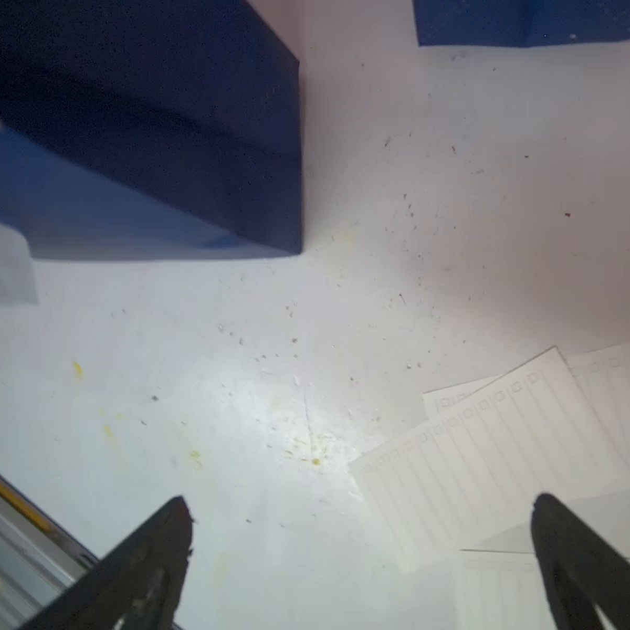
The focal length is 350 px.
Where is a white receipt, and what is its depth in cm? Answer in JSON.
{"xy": [453, 482], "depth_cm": 21.1}
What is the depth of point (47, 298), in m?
0.288
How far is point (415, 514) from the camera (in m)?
0.217
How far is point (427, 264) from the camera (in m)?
0.212
